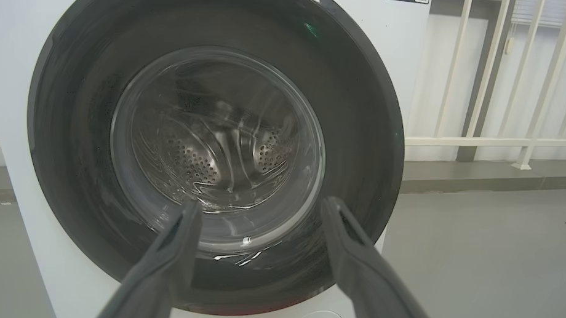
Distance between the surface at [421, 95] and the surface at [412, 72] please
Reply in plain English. roughly 1.198 metres
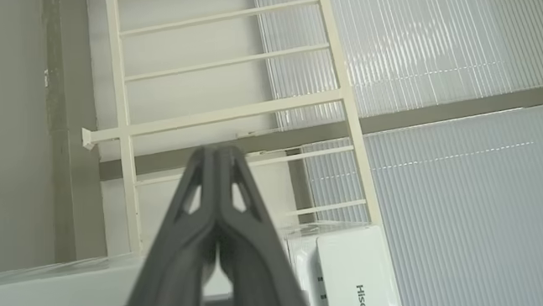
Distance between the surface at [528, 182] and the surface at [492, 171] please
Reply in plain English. roughly 0.131 metres
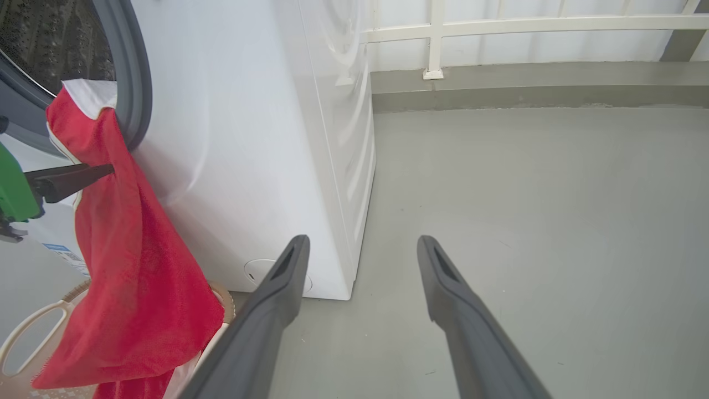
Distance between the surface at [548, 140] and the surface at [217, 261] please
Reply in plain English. roughly 0.880 metres
